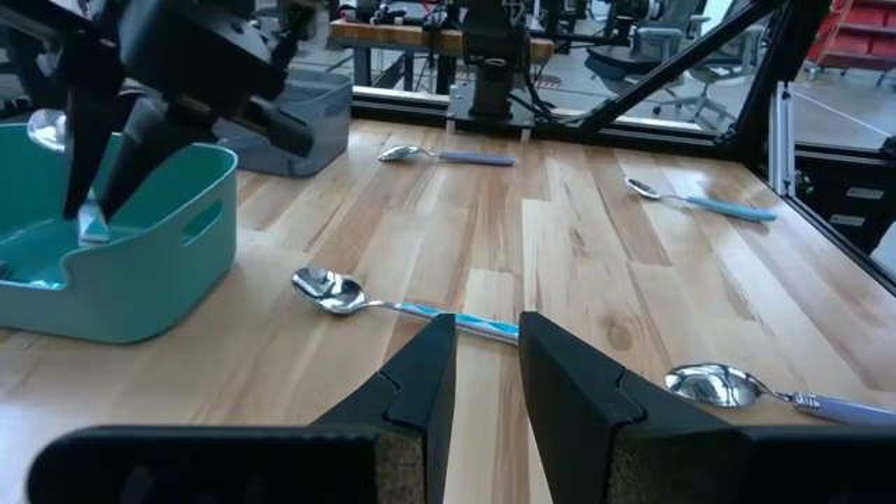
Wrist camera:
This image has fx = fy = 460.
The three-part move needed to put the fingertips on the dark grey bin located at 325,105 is 14.3 cm to the left, 4.2 cm up and 40.2 cm forward.
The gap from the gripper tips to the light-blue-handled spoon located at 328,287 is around 22.0 cm.
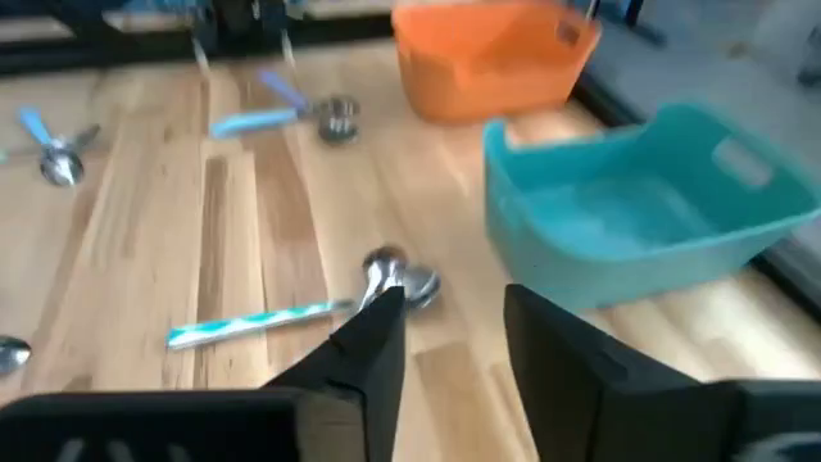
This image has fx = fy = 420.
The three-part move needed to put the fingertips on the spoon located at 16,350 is 26.0 cm to the left, 10.3 cm down and 11.7 cm forward.
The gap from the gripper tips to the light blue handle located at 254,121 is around 39.4 cm.
